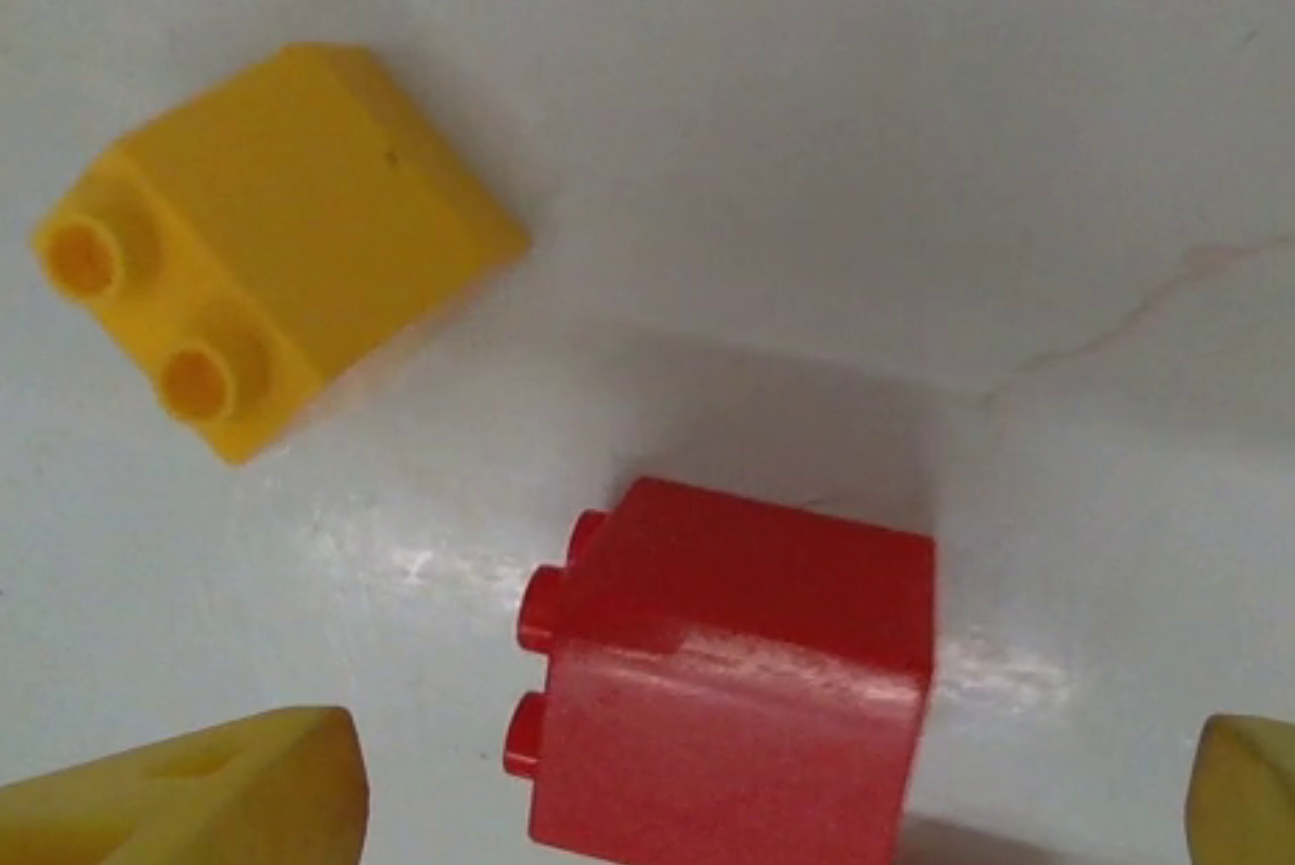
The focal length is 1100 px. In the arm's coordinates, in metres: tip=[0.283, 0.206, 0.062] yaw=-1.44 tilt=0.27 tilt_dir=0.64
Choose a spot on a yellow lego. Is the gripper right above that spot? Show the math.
Yellow lego: pixel (290, 215)
Where the gripper would land: (797, 692)
Error right in the image ≈ -0.054 m
Error up in the image ≈ 0.045 m
Image right, in the arm's axes = (cos(yaw), sin(yaw)) = (cos(-1.44), sin(-1.44)) = (0.130, -0.991)
Image up, in the arm's axes = (-sin(yaw), cos(yaw)) = (0.991, 0.130)
Move = error right * image right + error up * image up = -0.054 * (0.130, -0.991) + 0.045 * (0.991, 0.130) = (0.038, 0.059) m
New position = tip + move = (0.283, 0.206) + (0.038, 0.059) = (0.321, 0.265) m
Length of the move = sqrt(0.038^2 + 0.059^2) = 0.070 m
Lined up (within 0.02 m)? 0.070 >= 0.02, so no
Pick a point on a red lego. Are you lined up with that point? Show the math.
Red lego: pixel (718, 738)
Where the gripper would land: (797, 692)
Error right in the image ≈ -0.008 m
Error up in the image ≈ -0.006 m
Image right, in the arm's axes = (cos(yaw), sin(yaw)) = (cos(-1.44), sin(-1.44)) = (0.130, -0.991)
Image up, in the arm's axes = (-sin(yaw), cos(yaw)) = (0.991, 0.130)
Move = error right * image right + error up * image up = -0.008 * (0.130, -0.991) + (-0.006) * (0.991, 0.130) = (-0.007, 0.007) m
New position = tip + move = (0.283, 0.206) + (-0.007, 0.007) = (0.276, 0.213) m
Length of the move = sqrt((-0.007)^2 + 0.007^2) = 0.010 m
Lined up (within 0.02 m)? 0.010 < 0.02, so yes
